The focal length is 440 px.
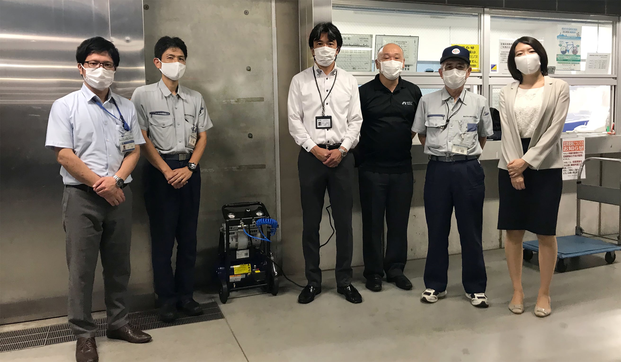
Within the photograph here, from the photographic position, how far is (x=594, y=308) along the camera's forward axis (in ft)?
10.4

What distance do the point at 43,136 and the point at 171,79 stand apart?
98cm

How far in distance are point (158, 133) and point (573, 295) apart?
3.40m

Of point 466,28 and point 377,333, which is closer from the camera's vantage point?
point 377,333

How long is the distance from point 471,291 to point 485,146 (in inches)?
66.3

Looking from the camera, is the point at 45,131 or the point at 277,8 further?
the point at 277,8

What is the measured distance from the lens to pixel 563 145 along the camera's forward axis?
4562 mm

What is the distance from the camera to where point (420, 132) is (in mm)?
3508

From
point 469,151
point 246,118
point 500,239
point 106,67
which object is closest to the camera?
point 106,67

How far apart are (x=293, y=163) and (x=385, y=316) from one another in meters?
1.62

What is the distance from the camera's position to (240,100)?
387 cm

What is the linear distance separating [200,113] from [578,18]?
14.5 feet

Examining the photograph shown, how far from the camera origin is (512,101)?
3053 mm

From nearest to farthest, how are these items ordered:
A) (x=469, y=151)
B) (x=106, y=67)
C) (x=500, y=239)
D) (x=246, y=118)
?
(x=106, y=67) < (x=469, y=151) < (x=246, y=118) < (x=500, y=239)

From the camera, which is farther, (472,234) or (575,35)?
(575,35)

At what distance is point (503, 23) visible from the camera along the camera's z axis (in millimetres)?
4805

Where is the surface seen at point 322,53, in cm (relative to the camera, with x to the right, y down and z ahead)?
(9, -97, 333)

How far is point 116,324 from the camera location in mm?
2779

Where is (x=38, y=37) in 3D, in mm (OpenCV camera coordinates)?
(-1885, -993, 3027)

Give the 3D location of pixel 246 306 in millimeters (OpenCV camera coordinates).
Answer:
(-493, 964, 3350)

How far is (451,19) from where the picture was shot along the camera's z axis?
14.9 feet

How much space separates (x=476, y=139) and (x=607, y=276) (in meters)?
1.96

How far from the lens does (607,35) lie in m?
5.19
